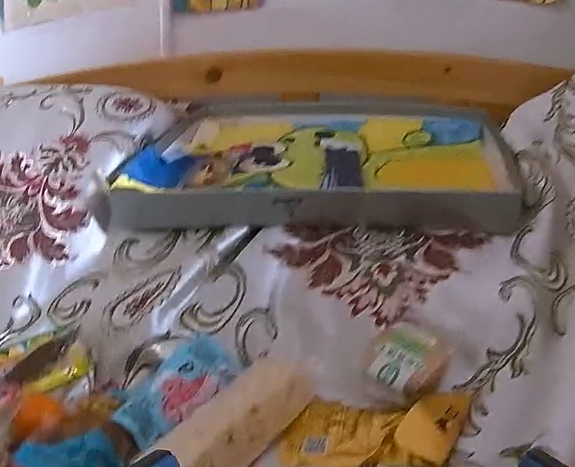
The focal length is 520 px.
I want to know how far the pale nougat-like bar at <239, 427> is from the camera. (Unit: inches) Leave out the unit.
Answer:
10.0
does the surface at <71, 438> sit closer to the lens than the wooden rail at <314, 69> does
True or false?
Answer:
True.
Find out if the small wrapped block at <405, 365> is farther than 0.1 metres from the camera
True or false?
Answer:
True.
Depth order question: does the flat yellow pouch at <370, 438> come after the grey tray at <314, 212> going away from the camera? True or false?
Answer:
False.
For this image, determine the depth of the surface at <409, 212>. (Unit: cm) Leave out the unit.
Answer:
39.3
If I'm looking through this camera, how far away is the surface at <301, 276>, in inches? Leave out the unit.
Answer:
14.8
